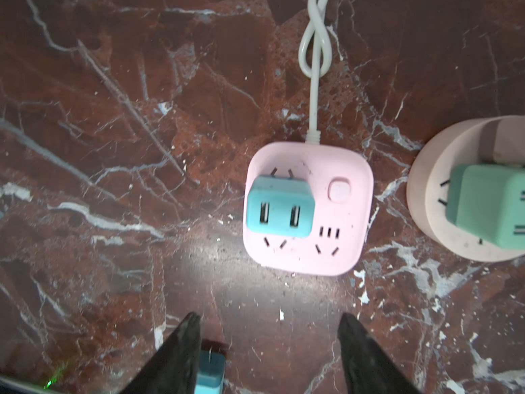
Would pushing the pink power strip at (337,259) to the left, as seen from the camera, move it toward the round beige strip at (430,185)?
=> No.
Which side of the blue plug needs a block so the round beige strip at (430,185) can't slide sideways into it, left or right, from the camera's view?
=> Right.
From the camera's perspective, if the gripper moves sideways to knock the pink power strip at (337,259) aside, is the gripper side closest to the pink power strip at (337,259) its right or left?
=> Right.
